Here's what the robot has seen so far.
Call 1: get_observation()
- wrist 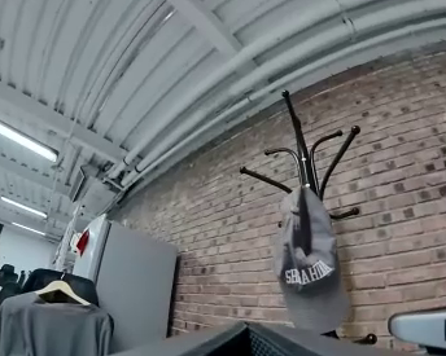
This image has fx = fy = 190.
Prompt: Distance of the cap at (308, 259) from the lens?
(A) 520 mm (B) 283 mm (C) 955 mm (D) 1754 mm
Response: B

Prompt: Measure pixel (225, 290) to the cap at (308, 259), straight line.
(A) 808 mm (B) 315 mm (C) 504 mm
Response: A

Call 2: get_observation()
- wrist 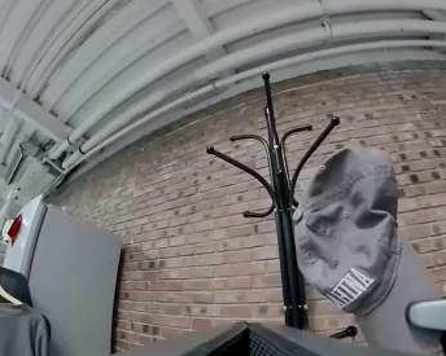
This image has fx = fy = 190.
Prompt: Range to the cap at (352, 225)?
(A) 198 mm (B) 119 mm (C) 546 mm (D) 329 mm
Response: A

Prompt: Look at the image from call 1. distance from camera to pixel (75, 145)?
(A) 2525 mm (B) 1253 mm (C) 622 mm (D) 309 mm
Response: A

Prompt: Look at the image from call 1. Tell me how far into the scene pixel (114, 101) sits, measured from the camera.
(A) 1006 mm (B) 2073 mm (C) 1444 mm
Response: B

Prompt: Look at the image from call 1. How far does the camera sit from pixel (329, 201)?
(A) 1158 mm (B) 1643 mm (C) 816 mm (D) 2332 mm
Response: C

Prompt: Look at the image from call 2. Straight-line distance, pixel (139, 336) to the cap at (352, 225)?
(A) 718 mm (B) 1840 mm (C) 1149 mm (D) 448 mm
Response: C

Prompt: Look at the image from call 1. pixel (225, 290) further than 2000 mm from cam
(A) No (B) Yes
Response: A

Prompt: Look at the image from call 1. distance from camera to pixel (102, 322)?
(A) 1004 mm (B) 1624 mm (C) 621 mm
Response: C

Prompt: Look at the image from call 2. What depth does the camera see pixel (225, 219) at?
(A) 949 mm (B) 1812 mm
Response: A

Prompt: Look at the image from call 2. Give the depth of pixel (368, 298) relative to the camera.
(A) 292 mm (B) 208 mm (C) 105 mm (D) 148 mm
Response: D

